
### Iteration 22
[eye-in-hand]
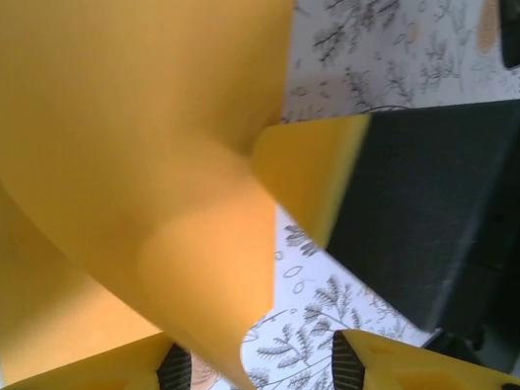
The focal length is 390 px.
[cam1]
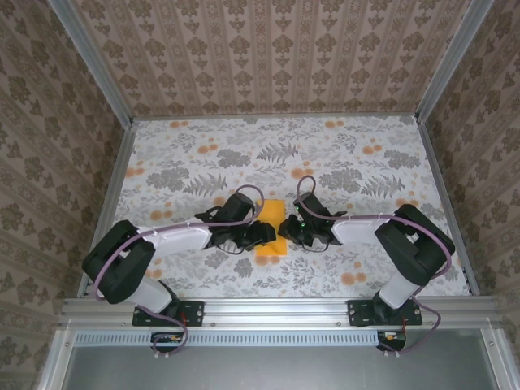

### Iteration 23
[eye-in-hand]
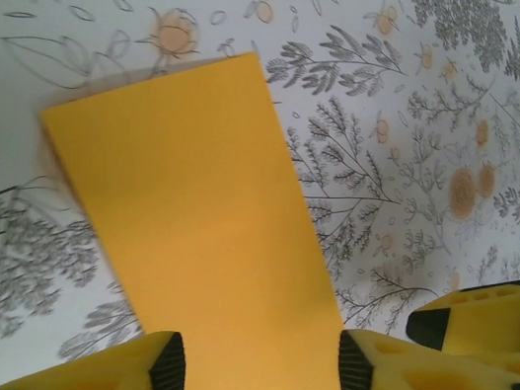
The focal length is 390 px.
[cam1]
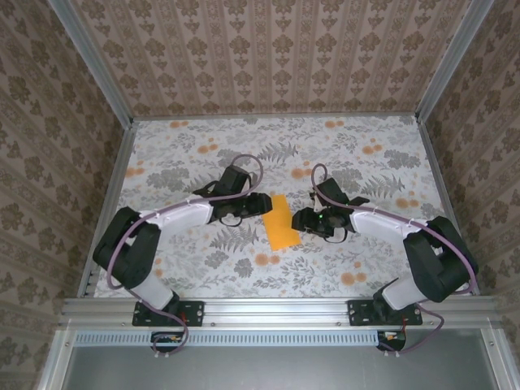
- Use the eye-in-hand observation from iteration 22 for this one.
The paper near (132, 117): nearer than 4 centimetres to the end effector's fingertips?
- No
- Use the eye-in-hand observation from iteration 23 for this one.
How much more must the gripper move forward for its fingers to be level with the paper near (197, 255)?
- Measured along the approach axis, the fingertips are short of the paper near (197, 255) by 7 centimetres.
